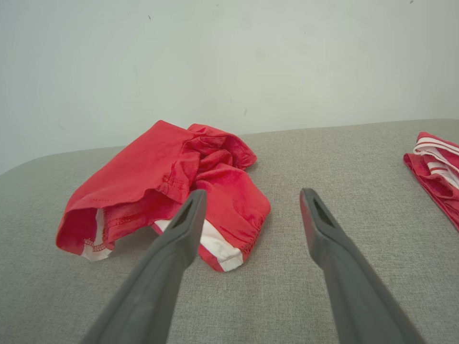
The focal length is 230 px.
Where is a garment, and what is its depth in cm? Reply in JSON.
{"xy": [165, 186], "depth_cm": 20.3}
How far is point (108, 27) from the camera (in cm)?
52.9
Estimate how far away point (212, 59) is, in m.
0.546
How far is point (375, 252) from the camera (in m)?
0.202
